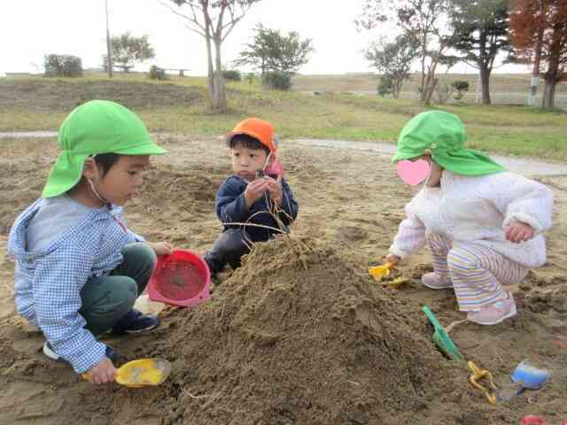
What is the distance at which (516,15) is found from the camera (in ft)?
73.9

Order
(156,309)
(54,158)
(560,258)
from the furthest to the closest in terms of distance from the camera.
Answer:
(54,158) > (560,258) > (156,309)

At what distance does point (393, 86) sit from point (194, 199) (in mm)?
29913

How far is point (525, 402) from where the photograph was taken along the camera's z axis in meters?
1.74

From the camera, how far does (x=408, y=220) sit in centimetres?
274

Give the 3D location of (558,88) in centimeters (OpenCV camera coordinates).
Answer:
(2263, -1024, 3838)

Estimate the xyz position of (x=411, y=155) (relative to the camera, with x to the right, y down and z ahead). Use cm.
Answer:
(64, -29, 234)

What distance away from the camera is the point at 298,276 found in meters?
1.81

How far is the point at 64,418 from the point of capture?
1703 millimetres

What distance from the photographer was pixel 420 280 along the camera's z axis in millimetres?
2848

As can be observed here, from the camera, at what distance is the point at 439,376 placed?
1791mm

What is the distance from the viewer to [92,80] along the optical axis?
66.9 ft

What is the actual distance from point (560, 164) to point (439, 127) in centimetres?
543

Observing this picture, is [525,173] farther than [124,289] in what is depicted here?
Yes

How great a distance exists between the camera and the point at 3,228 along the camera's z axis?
3.79 m

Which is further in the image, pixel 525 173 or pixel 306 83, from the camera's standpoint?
pixel 306 83

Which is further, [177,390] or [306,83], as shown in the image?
[306,83]

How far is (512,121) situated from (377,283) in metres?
16.7

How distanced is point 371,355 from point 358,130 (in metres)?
11.2

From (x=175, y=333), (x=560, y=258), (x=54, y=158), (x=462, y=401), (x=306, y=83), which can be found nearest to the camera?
(x=462, y=401)

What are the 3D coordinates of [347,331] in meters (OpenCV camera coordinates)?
(0.23, 0.43, 1.68)

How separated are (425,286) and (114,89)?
1839 centimetres

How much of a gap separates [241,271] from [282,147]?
5.79 metres
